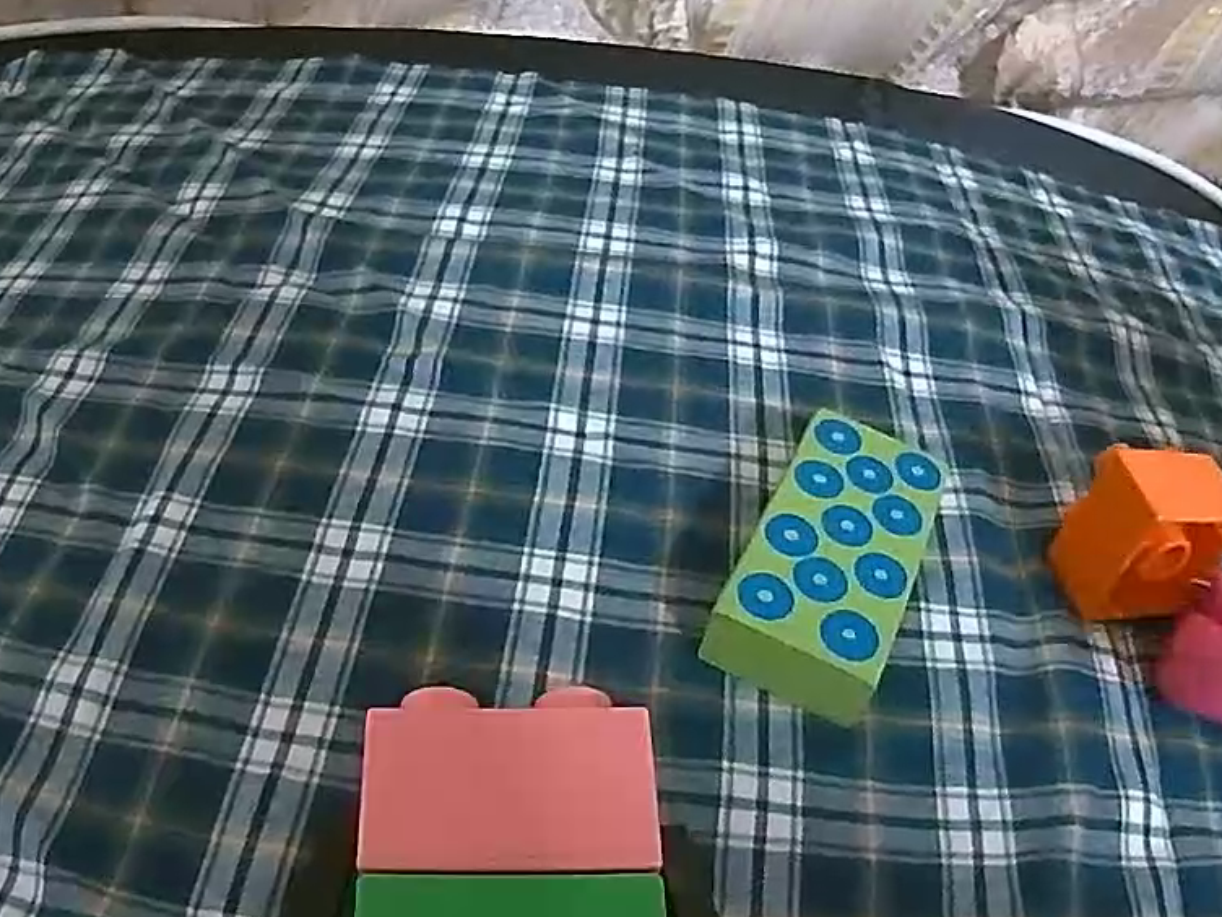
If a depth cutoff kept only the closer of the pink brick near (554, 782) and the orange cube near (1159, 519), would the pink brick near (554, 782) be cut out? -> no
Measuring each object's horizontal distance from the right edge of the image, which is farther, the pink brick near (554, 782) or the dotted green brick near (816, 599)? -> the pink brick
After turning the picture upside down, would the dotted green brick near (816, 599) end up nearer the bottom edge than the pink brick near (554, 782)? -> yes
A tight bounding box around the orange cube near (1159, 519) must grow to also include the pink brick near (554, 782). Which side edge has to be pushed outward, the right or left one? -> left
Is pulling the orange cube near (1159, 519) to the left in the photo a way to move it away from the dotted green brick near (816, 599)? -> no
